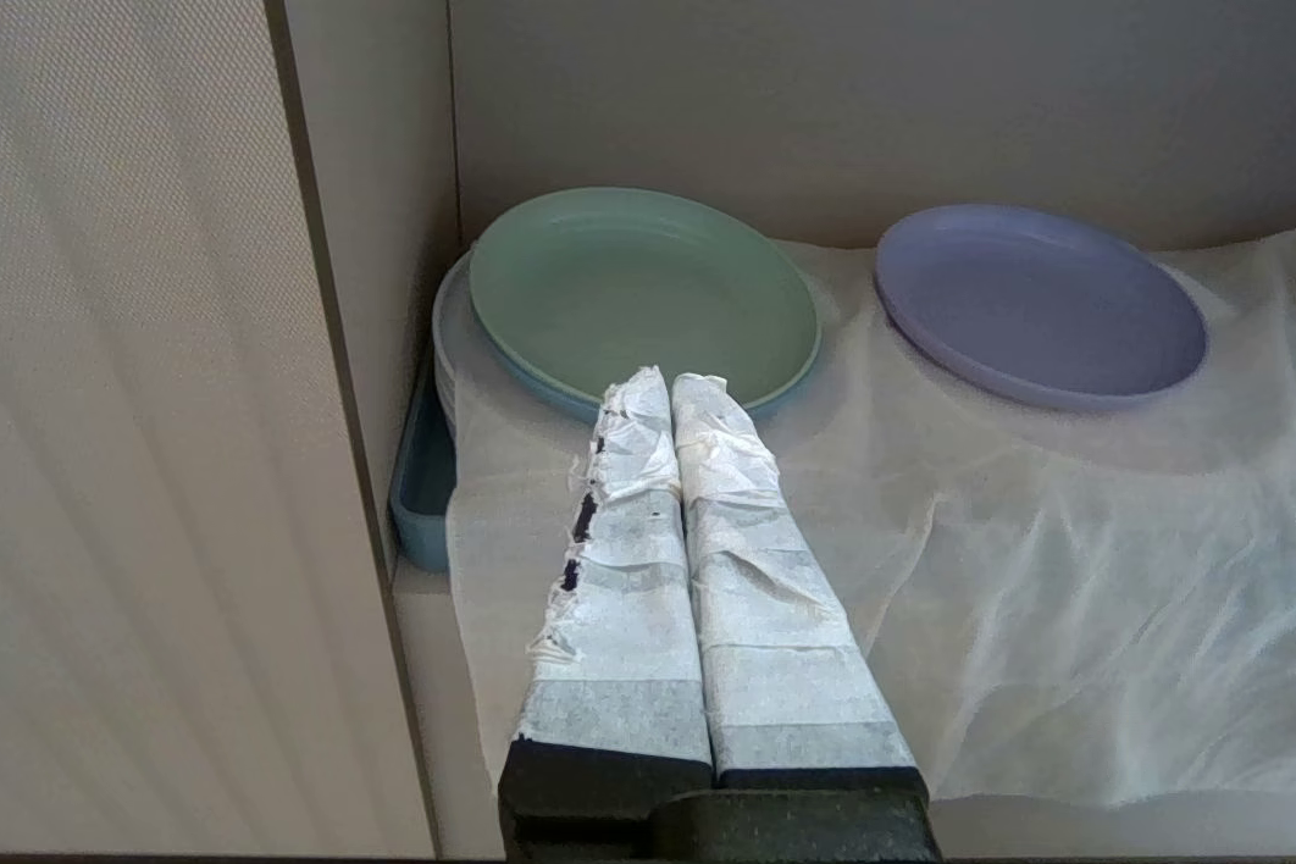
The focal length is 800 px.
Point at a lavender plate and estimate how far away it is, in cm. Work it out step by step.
Position in the image: (1026, 300)
Edge pixels: (876, 268), (1206, 350)
Size in the image = √((1206 - 876)² + (350 - 268)²) = 340 px
True size ≈ 19.1 cm
Depth = focal length × true size / size in the image = 800 × 19.1 / 340 = 44.9 cm
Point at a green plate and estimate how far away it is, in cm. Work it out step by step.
Position in the image: (626, 282)
Edge pixels: (473, 301), (809, 296)
Size in the image = √((809 - 473)² + (301 - 296)²) = 336 px
True size ≈ 18.8 cm
Depth = focal length × true size / size in the image = 800 × 18.8 / 336 = 44.8 cm
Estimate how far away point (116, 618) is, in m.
0.36
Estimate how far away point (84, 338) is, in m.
0.26
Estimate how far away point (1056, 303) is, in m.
0.49
